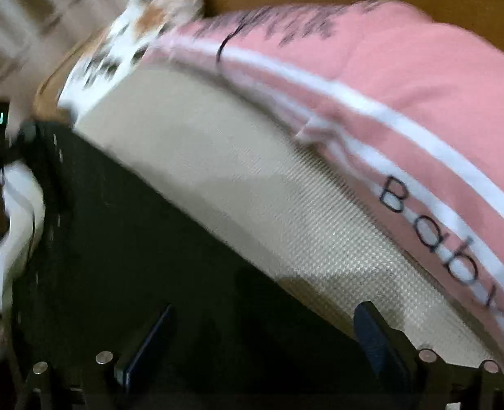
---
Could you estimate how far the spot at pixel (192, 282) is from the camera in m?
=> 0.165 m
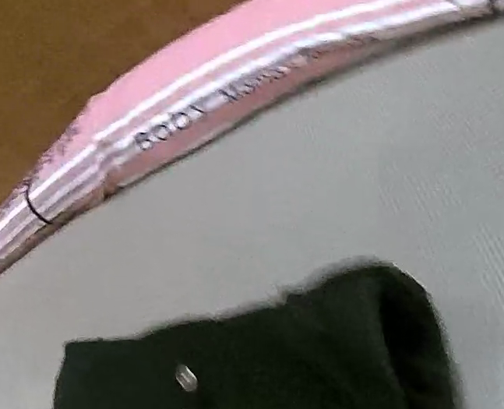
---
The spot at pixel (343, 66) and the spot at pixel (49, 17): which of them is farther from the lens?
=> the spot at pixel (49, 17)
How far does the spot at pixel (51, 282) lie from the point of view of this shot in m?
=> 0.526 m
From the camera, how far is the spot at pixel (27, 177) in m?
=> 0.633 m
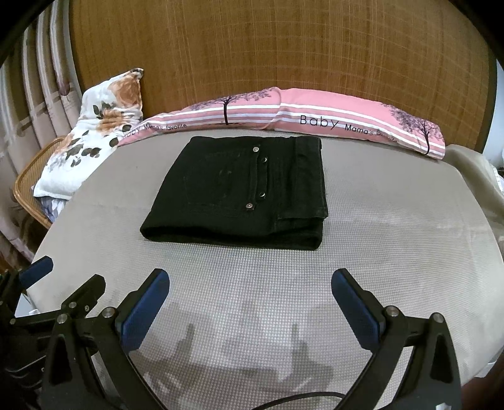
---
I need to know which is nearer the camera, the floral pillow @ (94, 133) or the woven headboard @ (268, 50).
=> the woven headboard
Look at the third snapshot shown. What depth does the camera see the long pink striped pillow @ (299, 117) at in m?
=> 0.412 m
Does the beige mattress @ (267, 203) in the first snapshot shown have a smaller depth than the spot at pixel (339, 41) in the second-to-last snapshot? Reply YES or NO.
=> YES
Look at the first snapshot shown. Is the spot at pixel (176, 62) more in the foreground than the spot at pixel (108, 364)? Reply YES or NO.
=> NO
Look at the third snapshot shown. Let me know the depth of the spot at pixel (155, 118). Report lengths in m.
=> 0.501 m
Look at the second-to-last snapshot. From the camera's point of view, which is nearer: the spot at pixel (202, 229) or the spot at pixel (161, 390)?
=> the spot at pixel (161, 390)
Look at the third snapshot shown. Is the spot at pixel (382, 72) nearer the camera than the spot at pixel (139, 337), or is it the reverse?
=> the spot at pixel (139, 337)
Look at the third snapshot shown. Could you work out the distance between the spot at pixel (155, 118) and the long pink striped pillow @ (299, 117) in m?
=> 0.426 m
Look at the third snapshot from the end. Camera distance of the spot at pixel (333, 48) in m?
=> 0.121 m
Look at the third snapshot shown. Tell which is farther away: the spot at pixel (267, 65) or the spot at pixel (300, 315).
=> the spot at pixel (267, 65)
